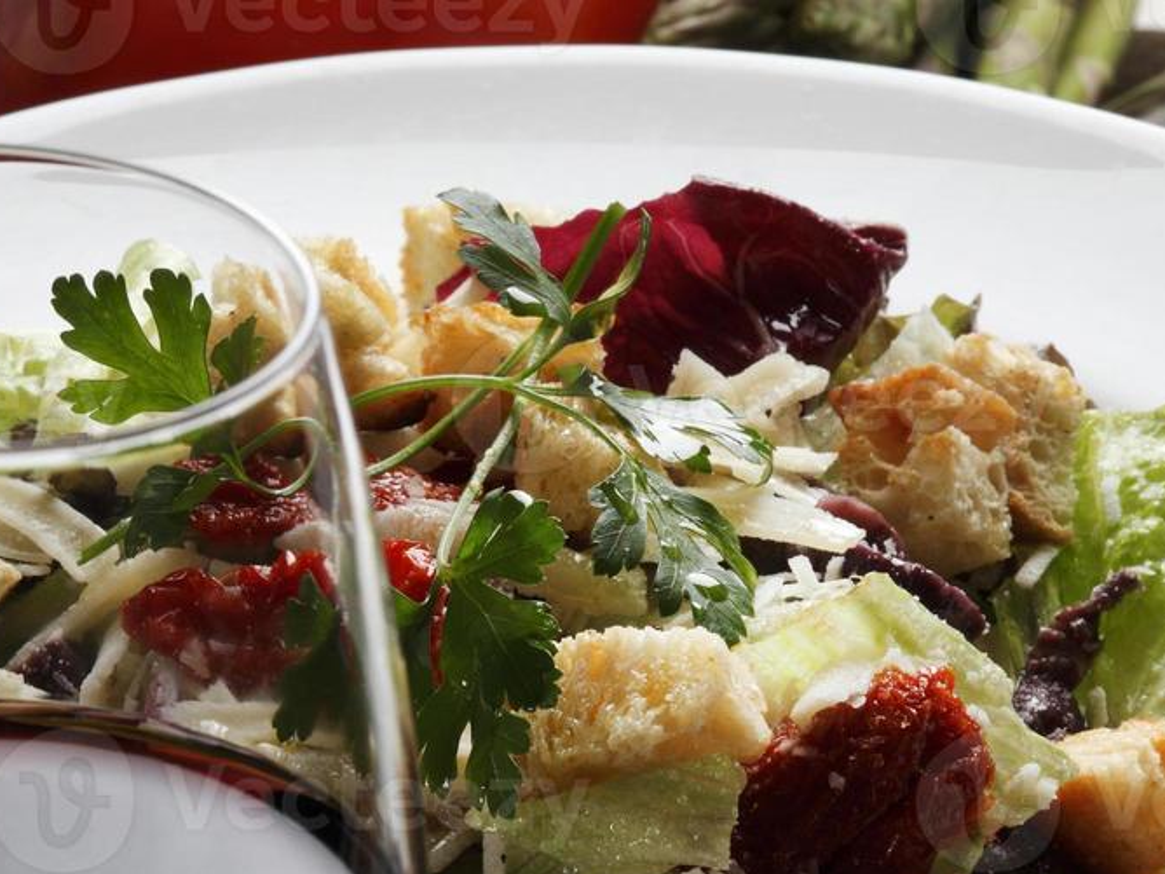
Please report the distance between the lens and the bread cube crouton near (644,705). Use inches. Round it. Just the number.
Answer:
16
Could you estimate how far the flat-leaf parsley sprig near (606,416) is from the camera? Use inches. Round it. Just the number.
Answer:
17
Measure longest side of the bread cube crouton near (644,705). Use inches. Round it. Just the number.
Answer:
1
